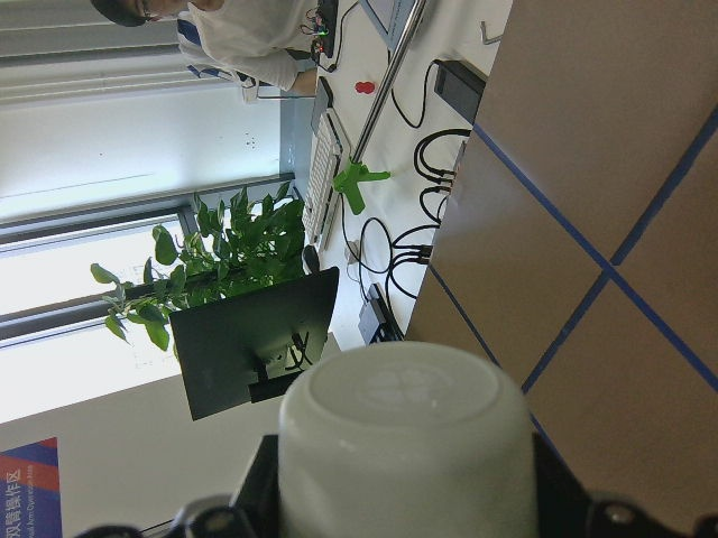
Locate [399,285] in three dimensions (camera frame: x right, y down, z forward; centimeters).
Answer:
(6.9, 3.8, 102.8)

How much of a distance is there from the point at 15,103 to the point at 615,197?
11.667 ft

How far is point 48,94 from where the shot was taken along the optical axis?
3.053 m

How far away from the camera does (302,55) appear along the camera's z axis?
1.534 metres

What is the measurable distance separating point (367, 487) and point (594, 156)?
439 millimetres

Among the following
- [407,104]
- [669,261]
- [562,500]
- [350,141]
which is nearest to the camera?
[562,500]

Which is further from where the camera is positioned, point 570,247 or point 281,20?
point 281,20

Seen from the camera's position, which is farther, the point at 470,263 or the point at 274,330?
the point at 274,330

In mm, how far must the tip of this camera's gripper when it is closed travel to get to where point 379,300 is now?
1008

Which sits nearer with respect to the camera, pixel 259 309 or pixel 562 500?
pixel 562 500

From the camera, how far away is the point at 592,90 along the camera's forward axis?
449 mm

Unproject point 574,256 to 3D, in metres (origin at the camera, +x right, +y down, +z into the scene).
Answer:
(0.208, -0.010, 0.514)

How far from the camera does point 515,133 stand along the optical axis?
0.551 m

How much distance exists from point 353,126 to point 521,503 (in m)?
1.041

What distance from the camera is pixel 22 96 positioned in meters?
3.010

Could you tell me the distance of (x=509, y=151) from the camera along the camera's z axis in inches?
22.28

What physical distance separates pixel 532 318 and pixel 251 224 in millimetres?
2514

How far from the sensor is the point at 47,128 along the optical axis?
3.188 m

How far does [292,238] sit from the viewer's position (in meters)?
2.908

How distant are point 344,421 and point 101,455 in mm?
2592

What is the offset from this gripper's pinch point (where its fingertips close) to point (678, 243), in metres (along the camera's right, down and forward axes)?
(0.236, -0.078, 0.249)

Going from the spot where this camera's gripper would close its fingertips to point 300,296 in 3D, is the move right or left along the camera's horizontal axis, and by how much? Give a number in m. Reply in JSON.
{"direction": "left", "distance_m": 0.138}

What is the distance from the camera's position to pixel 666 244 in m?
0.418

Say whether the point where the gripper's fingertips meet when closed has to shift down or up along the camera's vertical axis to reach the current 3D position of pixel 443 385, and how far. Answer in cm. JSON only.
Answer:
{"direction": "up", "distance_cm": 3.2}

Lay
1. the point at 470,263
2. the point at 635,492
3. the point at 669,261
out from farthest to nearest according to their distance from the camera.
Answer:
the point at 470,263
the point at 635,492
the point at 669,261

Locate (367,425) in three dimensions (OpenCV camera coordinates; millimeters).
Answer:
(0, 33, 109)

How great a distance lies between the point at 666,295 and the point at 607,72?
192mm
